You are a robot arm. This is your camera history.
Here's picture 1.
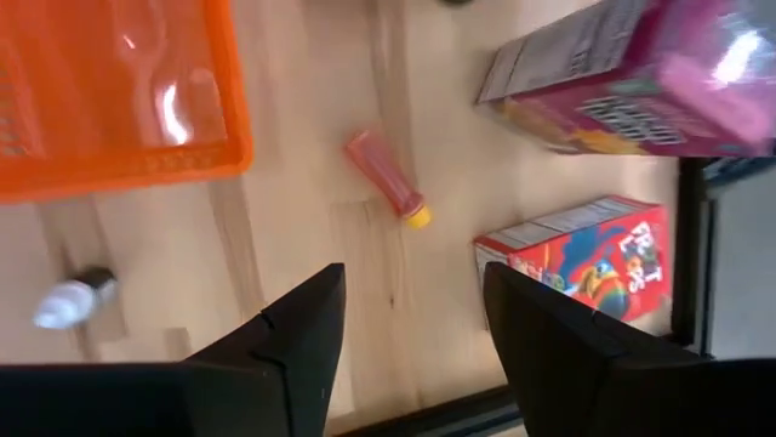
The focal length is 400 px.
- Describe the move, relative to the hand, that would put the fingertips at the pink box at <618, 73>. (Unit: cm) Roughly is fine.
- Right by 8 centimetres, then up by 5 centimetres, then forward by 6 centimetres.
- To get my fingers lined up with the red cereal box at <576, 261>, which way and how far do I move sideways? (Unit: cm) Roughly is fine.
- Right by 10 centimetres.
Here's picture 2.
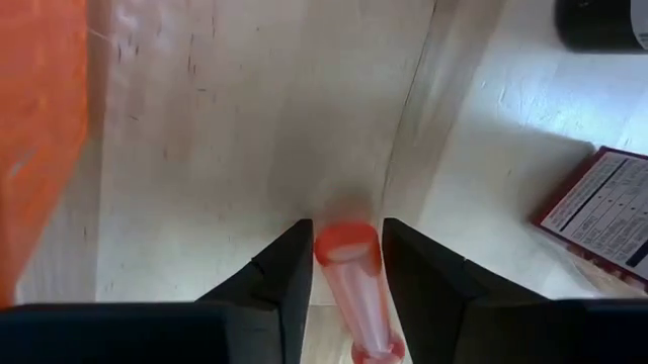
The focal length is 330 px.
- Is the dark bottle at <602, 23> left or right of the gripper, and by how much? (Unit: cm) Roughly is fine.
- Right by 7 centimetres.
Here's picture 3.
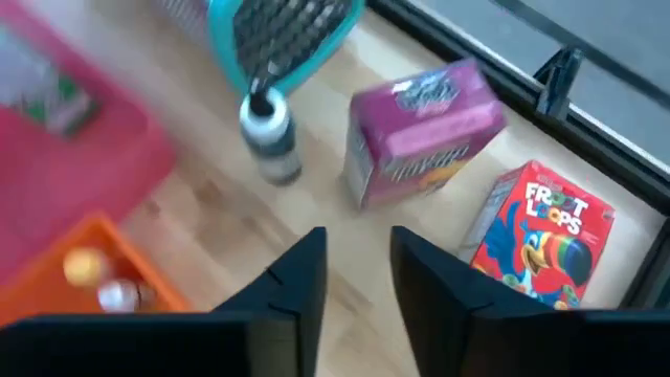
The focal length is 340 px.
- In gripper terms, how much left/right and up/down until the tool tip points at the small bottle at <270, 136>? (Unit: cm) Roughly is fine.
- Left by 5 centimetres, then up by 1 centimetre.
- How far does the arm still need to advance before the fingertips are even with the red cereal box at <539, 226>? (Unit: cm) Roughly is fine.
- 12 centimetres.
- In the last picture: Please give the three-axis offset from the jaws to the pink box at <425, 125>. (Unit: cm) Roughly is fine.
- Right by 3 centimetres, then up by 3 centimetres, then forward by 7 centimetres.
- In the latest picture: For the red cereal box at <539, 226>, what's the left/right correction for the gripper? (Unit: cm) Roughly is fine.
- Right by 14 centimetres.
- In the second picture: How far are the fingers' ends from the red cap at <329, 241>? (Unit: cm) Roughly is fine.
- 1 centimetre.
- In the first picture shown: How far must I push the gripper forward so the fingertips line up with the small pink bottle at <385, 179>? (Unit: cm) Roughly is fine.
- 13 centimetres.
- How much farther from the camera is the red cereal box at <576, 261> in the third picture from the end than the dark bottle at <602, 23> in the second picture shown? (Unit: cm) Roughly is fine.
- 15 centimetres.
